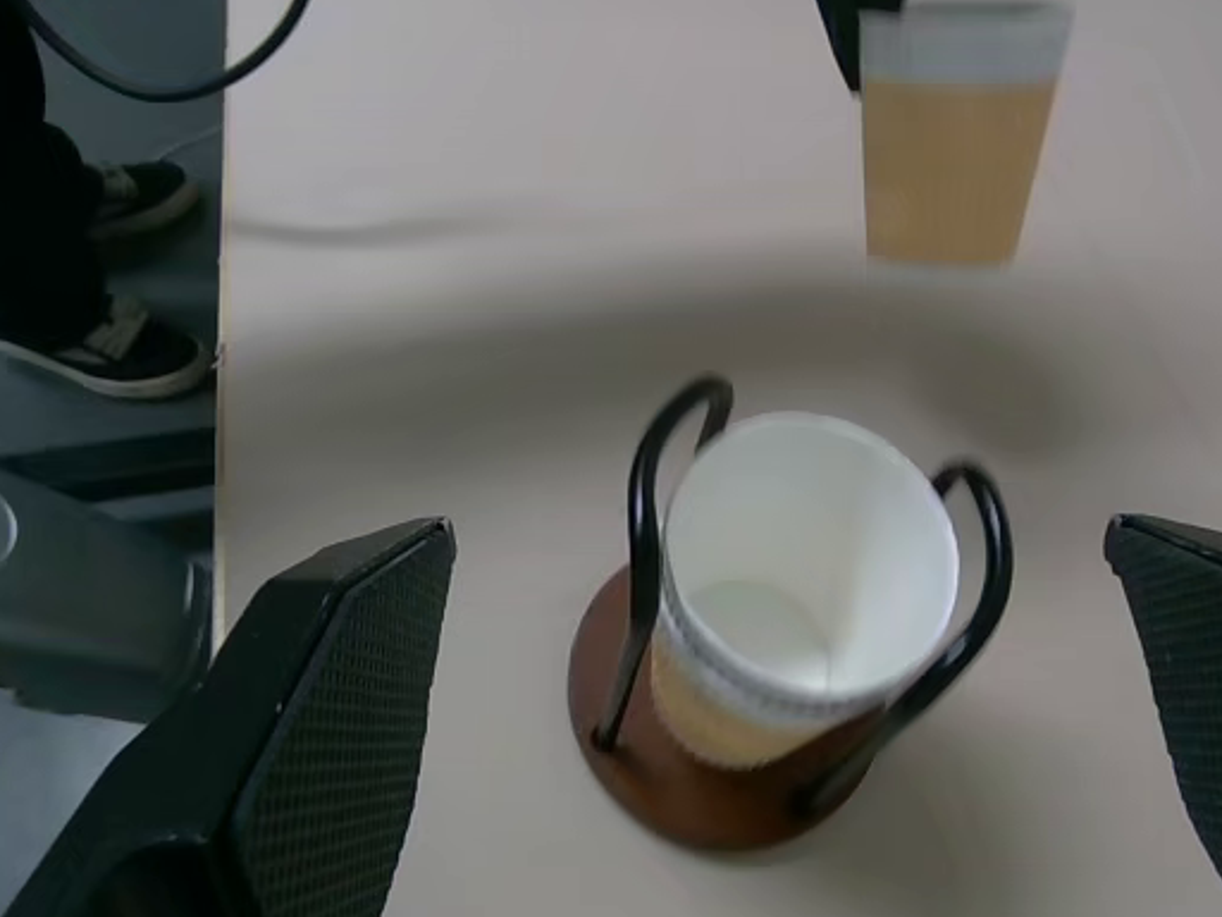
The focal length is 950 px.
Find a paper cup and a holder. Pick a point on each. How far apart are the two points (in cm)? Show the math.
Paper cup: pixel (963, 75), depth ≈ 28.6 cm
Holder: pixel (702, 805), depth ≈ 28.6 cm
Offset in the image plane ≈ 23.6 cm
Depth offset = 28.6 - 28.6 = 0.0 cm
Distance = sqrt(offset in the image plane^2 + depth offset^2) = sqrt(23.6^2 + 0.0^2) = 23.6 cm
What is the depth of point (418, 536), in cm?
9.4
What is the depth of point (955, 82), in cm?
28.8
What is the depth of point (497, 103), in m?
0.447
